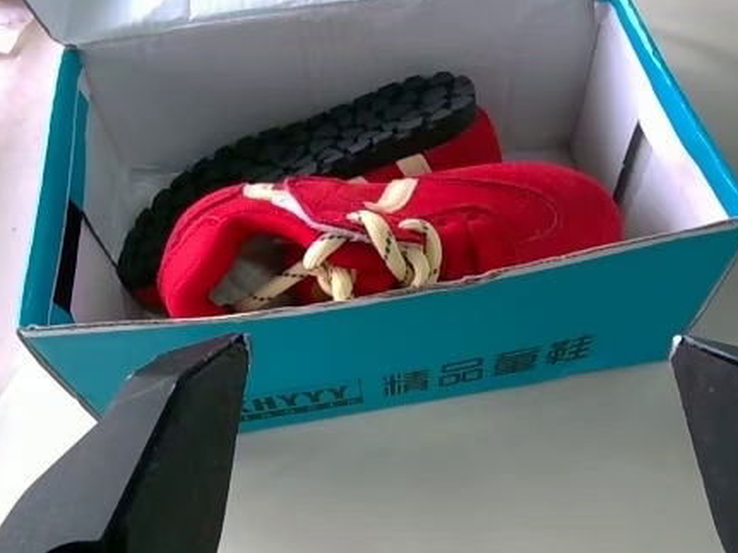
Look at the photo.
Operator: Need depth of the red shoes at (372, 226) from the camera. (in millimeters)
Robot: 198mm
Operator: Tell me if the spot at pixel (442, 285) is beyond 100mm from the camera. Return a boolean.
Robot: true
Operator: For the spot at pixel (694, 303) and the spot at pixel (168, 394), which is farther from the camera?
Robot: the spot at pixel (694, 303)
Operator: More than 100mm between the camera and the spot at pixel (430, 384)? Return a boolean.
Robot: true
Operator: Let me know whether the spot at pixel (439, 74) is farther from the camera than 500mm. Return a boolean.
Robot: false
